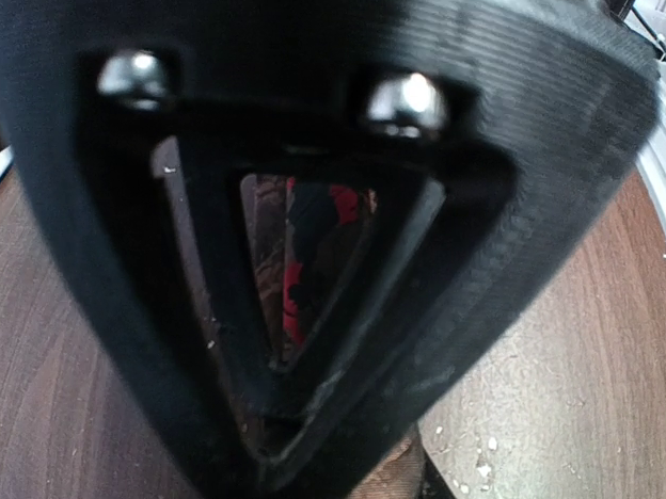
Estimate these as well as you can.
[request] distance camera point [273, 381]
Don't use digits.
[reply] Three inches
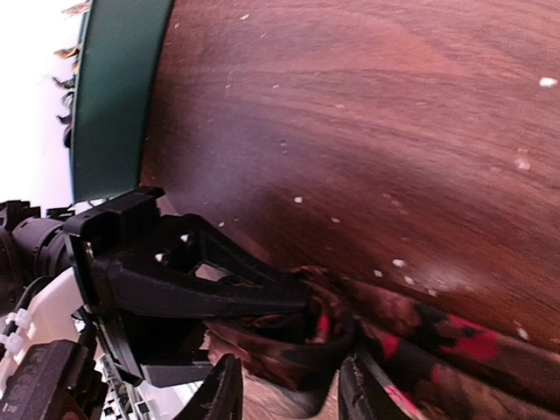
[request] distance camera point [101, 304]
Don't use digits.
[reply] Four inches
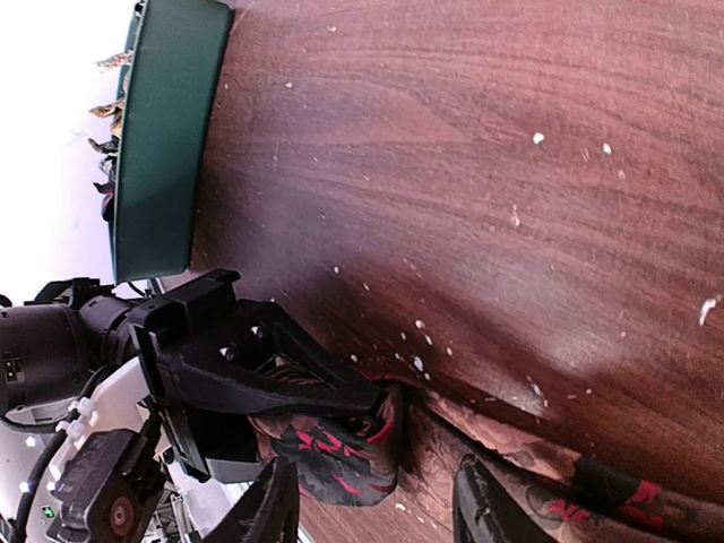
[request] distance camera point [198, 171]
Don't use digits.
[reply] Thirteen inches
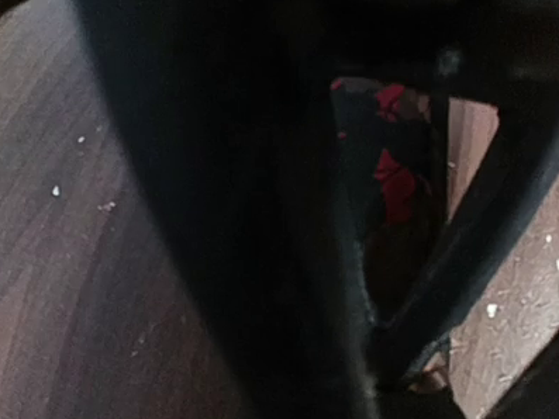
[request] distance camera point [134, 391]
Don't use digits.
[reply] Five inches
